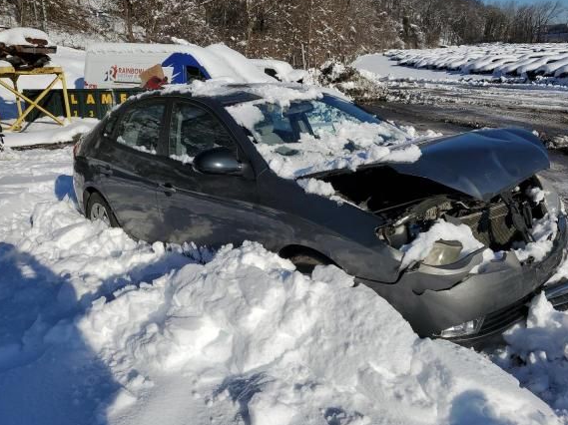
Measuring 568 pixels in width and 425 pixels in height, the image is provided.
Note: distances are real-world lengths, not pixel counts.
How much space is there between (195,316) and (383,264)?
3.76 feet

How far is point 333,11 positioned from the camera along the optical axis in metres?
32.8

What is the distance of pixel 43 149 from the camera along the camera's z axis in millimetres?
10880

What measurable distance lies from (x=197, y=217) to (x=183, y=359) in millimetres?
1339

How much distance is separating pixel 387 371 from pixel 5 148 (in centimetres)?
1078

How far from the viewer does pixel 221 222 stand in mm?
3485

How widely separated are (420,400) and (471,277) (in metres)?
0.73

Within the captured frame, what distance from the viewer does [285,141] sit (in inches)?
142

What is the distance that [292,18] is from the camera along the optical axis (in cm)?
3204

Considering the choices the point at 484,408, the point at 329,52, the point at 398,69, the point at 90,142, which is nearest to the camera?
the point at 484,408

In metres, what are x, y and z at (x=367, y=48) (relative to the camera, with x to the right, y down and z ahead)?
(8.13, -15.93, 45.10)

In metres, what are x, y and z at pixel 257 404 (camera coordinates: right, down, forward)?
(-0.13, 0.89, 2.19)

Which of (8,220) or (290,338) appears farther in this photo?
(8,220)

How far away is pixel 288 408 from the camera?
2199mm

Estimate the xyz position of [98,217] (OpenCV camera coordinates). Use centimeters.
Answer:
(-199, 6, 506)

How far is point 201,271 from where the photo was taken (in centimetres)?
309

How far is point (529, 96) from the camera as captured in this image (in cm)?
2017

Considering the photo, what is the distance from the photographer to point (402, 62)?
48.1 meters

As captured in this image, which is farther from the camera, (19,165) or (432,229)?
(19,165)

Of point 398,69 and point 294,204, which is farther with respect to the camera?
point 398,69

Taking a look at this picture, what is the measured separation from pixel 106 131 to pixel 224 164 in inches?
86.7

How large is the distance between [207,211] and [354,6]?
3981cm

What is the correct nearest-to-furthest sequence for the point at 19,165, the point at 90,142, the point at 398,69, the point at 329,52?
the point at 90,142
the point at 19,165
the point at 329,52
the point at 398,69
